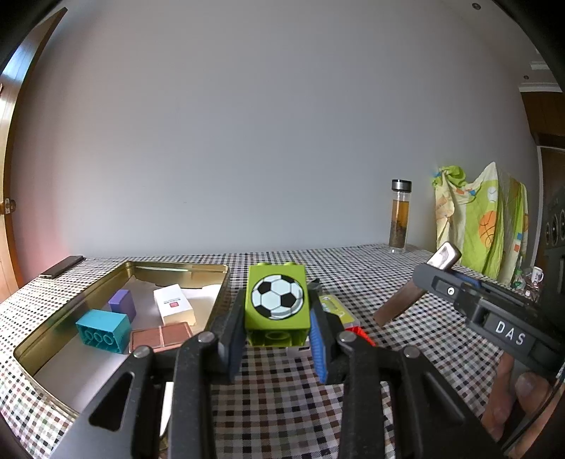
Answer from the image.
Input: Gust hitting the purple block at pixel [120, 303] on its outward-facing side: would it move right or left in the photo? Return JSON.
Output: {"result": "right"}
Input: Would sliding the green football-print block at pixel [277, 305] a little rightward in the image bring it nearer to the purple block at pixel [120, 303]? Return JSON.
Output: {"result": "no"}
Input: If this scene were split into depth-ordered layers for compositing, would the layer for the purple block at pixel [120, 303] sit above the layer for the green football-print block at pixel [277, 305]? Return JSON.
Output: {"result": "no"}
